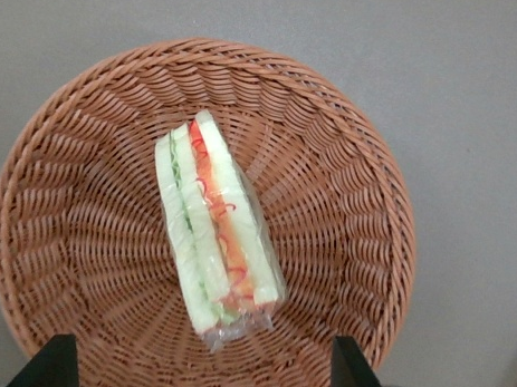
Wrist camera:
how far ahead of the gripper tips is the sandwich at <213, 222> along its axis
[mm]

87 mm

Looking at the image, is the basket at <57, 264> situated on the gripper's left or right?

Left

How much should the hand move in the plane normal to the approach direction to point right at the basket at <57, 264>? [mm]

Left by 130 mm / down by 24 mm

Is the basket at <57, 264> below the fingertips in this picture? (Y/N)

N

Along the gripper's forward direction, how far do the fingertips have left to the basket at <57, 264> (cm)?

17.4 cm

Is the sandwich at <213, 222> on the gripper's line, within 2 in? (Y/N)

Y

